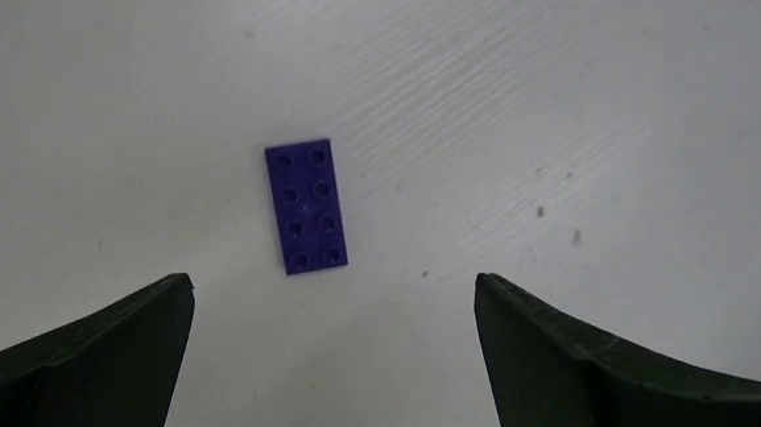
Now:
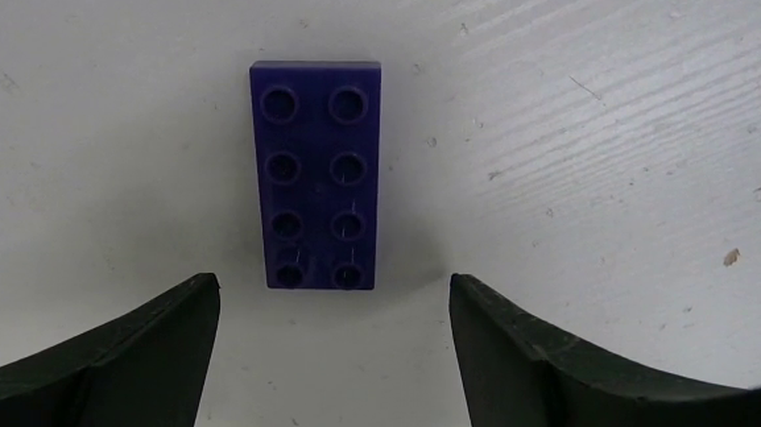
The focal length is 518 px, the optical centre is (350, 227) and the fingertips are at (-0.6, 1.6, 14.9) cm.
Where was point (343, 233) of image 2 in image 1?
[325, 229]
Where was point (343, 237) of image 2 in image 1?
[325, 232]
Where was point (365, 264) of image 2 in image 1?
[340, 246]
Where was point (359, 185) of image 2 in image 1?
[329, 198]
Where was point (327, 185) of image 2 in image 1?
[312, 202]
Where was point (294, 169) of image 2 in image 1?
[295, 195]
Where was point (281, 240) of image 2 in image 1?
[293, 238]
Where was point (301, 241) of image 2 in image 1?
[303, 238]
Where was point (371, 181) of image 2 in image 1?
[335, 195]
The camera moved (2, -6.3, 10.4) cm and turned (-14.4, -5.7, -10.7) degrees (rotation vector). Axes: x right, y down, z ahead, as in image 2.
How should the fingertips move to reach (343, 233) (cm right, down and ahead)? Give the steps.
Same point in image 1: (325, 229)
Lens distortion: small
Without the rotation = (325, 229) rotated by (14.4, 5.7, 10.7) degrees = (389, 97)
Parallax in y = 97 − 233 = -136 px
Pixels from centre = 97 − 227 = -130 px
Depth = (focal length × move down − pixels from centre × move ahead) ÷ parallax = (518 × (-6.3) − (-130) × 10.4) ÷ (-136) = (-3263.4 − (-1352)) ÷ (-136) = -1911.4 ÷ (-136) = 14.1 cm
Right of the camera = (x − centre x) × depth ÷ focal length = (343 − 350) × 14.1 ÷ 518 = -0.2 cm
Down from the camera = (y − centre y) × depth ÷ focal length = (233 − 227) × 14.1 ÷ 518 = 0.2 cm
Offset = (right, down, depth) − fingertips = (-0.2, 0.2, 14.1) − (-0.6, 1.6, 14.9) = (0.4, -1.4, -0.8) cm
If I closed now, would that point be between the fingertips? maybe
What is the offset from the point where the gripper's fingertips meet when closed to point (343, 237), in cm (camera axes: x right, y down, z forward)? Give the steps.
Same point in image 1: (325, 232)
Lens distortion: small
Without the rotation = (325, 232) rotated by (14.4, 5.7, 10.7) degrees = (389, 100)
Parallax in y = 100 − 237 = -137 px
Pixels from centre = 100 − 227 = -127 px
Depth = (focal length × move down − pixels from centre × move ahead) ÷ parallax = (518 × (-6.3) − (-127) × 10.4) ÷ (-137) = (-3263.4 − (-1320.8)) ÷ (-137) = -1942.6 ÷ (-137) = 14.2 cm
Right of the camera = (x − centre x) × depth ÷ focal length = (343 − 350) × 14.2 ÷ 518 = -0.2 cm
Down from the camera = (y − centre y) × depth ÷ focal length = (237 − 227) × 14.2 ÷ 518 = 0.3 cm
Offset = (right, down, depth) − fingertips = (-0.2, 0.3, 14.2) − (-0.6, 1.6, 14.9) = (0.4, -1.3, -0.7) cm
If I closed now, would that point be between the fingertips? maybe
